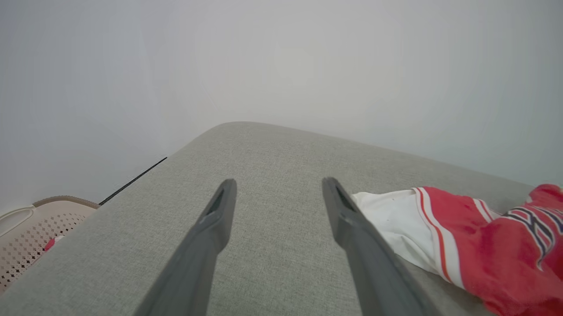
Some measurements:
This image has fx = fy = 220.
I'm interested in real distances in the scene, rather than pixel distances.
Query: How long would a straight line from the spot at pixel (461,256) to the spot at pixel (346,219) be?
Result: Just about 0.181 m.
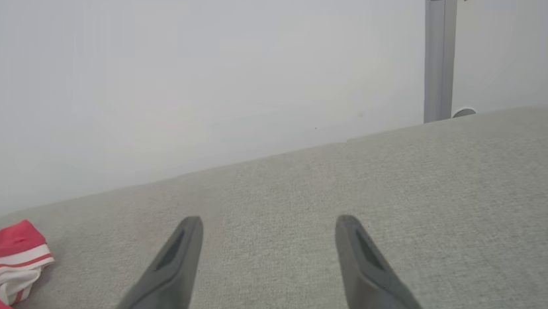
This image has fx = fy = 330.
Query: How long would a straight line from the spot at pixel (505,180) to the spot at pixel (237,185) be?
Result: Just about 0.224 m.
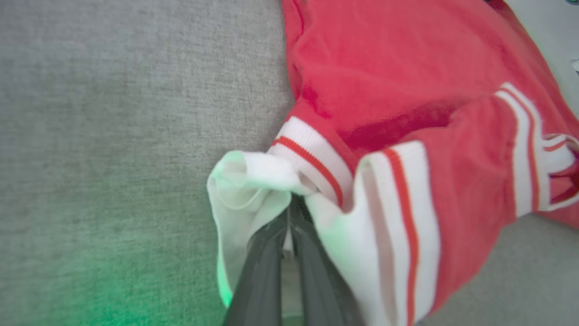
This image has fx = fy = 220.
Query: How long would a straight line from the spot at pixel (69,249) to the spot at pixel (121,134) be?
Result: Just about 0.042 m.
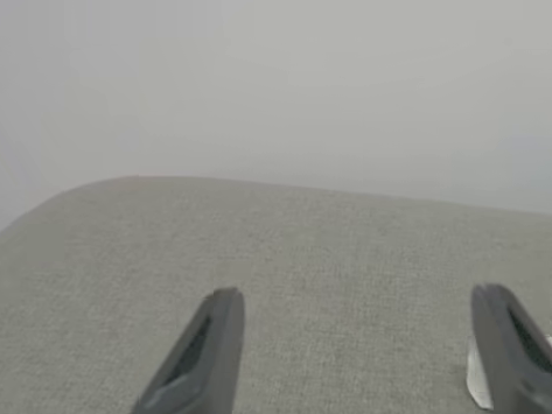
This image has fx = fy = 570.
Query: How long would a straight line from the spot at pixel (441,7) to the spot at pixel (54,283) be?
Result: Just about 0.375 m.
